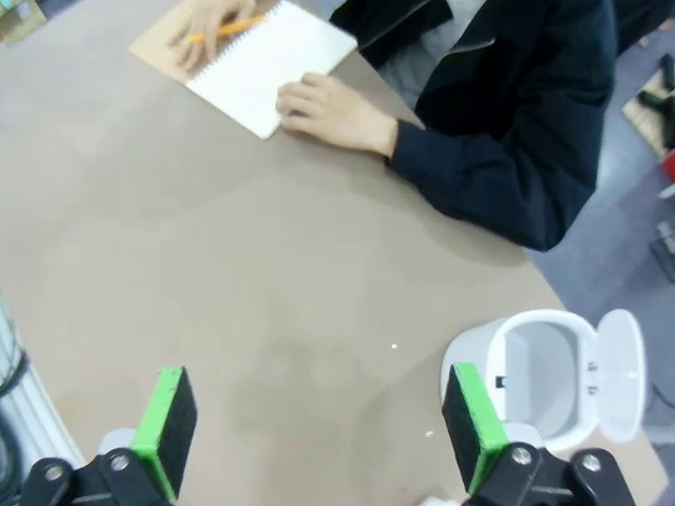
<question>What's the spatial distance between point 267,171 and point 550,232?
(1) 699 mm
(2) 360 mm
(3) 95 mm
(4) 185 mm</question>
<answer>2</answer>
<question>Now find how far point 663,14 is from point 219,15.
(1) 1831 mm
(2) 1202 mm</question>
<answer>1</answer>
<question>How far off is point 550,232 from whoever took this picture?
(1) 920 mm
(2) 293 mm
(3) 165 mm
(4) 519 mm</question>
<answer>4</answer>
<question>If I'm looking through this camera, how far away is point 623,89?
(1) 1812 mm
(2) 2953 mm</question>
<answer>1</answer>
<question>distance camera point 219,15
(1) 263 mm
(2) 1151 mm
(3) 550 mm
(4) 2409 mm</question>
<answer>3</answer>
